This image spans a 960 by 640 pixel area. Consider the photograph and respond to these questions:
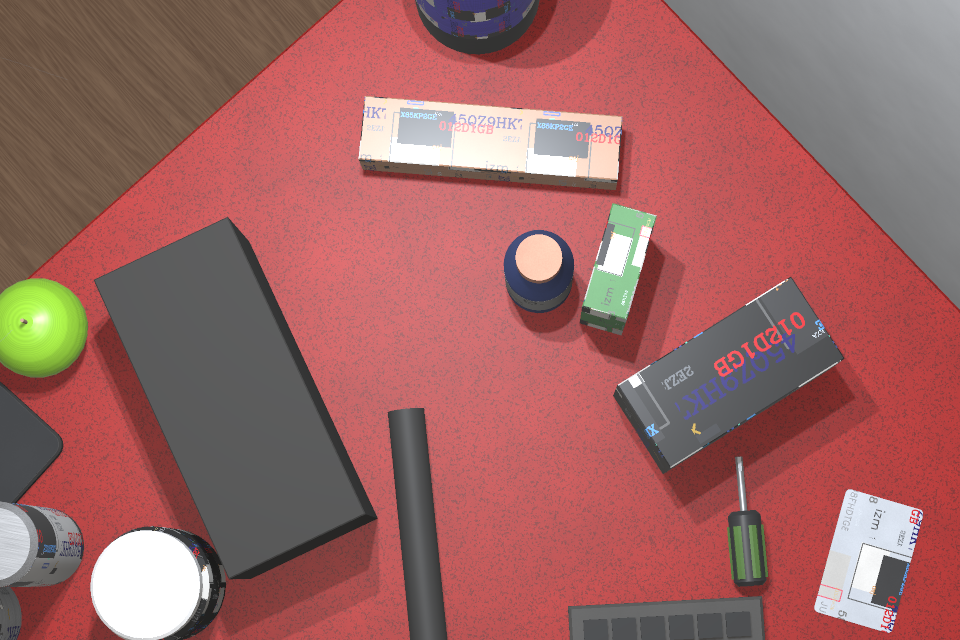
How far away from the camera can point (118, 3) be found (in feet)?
7.78

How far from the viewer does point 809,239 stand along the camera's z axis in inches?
54.19

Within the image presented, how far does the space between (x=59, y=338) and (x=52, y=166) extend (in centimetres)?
106.3

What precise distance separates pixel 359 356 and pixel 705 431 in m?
0.25

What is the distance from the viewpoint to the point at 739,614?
1329 millimetres

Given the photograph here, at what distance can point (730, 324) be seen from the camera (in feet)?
4.24

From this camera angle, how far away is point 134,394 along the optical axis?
137.7cm

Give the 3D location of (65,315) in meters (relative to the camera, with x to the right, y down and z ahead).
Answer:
(-0.277, -0.003, 1.331)

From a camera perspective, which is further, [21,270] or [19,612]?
[21,270]

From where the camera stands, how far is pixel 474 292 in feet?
4.52

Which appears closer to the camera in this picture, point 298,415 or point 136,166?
point 298,415

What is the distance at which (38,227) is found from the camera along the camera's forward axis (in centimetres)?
234.0

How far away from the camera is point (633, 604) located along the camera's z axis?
1.34 meters

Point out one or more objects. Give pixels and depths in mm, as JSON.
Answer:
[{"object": "card", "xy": [868, 561], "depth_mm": 1346}, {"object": "jar", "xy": [158, 584], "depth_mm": 1266}]

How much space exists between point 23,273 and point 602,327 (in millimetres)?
1156

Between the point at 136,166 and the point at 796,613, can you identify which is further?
the point at 136,166

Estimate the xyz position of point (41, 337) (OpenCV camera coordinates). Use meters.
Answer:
(-0.291, 0.012, 1.323)

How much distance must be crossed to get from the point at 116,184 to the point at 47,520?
1.11 metres
